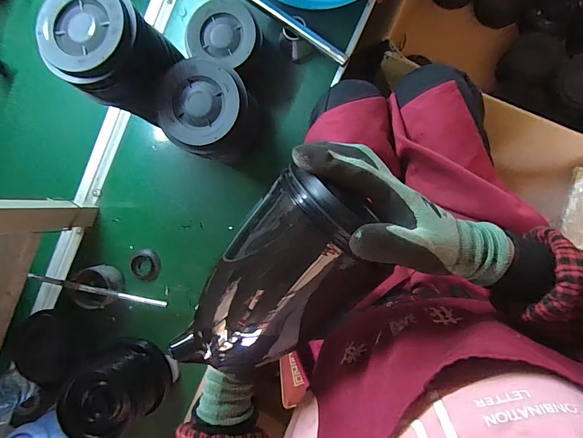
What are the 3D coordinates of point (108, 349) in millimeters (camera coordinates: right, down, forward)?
(-327, 232, 613)

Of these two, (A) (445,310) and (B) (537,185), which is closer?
(A) (445,310)

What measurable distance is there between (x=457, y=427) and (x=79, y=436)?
576mm

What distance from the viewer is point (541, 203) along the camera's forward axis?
701mm

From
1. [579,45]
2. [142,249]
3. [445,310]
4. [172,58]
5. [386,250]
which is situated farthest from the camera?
[579,45]

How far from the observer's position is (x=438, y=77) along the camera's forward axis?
523 millimetres

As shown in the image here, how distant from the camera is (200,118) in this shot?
44.7 centimetres

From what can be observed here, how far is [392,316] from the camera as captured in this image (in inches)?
13.49

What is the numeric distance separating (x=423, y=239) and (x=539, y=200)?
2.001 feet

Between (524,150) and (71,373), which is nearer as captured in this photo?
(71,373)

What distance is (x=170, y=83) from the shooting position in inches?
17.48

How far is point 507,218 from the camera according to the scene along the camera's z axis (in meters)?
0.494

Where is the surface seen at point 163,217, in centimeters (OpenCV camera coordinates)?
(-23.8, -0.2, 63.9)

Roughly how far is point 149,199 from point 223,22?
0.329m

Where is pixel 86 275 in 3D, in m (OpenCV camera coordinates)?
(-0.377, 0.103, 0.630)

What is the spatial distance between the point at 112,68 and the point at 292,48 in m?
0.301

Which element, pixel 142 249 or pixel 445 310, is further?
pixel 142 249

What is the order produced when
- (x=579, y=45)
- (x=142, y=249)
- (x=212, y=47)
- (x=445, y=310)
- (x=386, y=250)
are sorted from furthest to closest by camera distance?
1. (x=579, y=45)
2. (x=142, y=249)
3. (x=212, y=47)
4. (x=445, y=310)
5. (x=386, y=250)

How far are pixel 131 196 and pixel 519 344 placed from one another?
62.0cm

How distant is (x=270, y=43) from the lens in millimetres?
579

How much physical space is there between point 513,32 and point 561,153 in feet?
1.532

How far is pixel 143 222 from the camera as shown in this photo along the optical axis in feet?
2.105

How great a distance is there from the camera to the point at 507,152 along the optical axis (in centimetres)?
69.6
